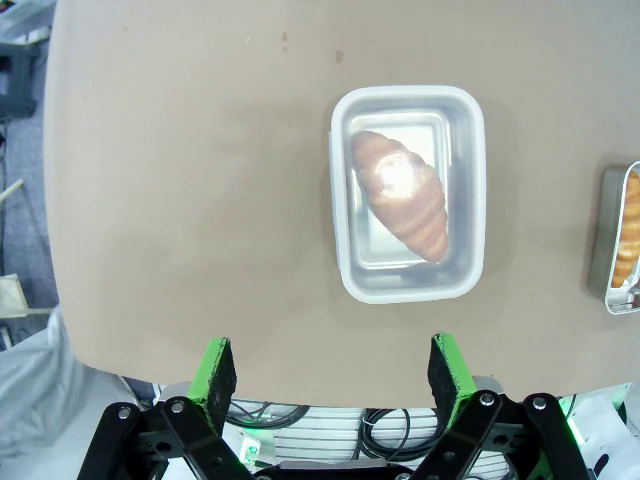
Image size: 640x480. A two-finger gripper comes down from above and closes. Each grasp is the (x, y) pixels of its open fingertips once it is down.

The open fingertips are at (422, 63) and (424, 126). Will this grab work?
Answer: Yes

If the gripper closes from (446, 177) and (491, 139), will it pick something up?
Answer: Yes

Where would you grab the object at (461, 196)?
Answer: [[448, 196], [487, 190]]

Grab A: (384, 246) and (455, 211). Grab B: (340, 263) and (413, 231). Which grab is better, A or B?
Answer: A

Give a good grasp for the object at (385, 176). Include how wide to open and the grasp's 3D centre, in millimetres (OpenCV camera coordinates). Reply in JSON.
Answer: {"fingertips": [[361, 214], [446, 177]], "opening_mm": 90, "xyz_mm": [81, -48, 339]}

